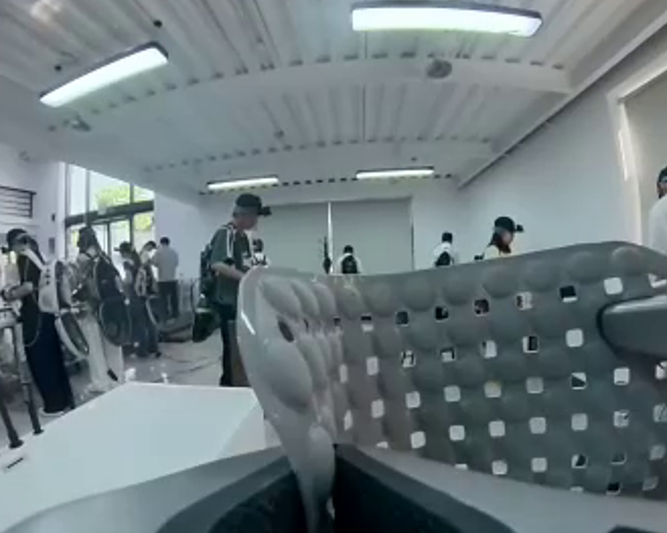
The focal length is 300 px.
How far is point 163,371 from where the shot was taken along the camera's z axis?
307.1 cm

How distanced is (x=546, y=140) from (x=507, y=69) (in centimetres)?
131.4

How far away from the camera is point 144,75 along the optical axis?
2224 mm

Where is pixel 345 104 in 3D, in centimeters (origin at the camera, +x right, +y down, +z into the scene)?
(13.9, -178.6, 319.5)

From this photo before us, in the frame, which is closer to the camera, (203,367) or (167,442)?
(167,442)

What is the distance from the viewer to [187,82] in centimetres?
244.7

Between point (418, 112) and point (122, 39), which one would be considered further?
point (418, 112)

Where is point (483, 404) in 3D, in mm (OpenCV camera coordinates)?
(86, 77, 155)

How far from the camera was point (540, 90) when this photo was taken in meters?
2.317

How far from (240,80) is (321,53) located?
2.479 feet

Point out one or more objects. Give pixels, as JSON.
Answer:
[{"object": "bath mat", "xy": [534, 375]}]

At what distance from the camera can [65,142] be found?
2.860m

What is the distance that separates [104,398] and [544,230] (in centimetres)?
431.0

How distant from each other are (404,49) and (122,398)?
304.1 centimetres

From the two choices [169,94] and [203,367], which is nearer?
[169,94]

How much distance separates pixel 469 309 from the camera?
0.536ft

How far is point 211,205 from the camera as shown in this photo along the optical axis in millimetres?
5287

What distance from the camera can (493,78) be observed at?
232.0 centimetres
